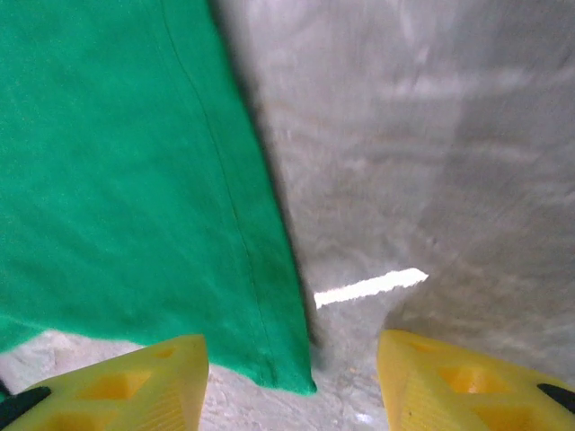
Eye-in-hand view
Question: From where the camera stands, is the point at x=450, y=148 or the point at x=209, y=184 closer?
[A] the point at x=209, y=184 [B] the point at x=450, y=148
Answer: [B] the point at x=450, y=148

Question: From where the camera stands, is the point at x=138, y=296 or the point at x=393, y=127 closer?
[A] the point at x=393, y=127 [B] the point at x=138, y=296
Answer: [A] the point at x=393, y=127

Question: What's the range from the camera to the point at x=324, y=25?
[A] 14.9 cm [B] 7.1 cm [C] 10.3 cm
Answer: [B] 7.1 cm

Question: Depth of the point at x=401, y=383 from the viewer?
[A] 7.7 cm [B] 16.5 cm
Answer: [A] 7.7 cm

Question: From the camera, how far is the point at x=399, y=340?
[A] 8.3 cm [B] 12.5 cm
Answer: [A] 8.3 cm

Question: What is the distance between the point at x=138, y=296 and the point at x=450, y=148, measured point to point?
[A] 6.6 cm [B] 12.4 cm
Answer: [B] 12.4 cm

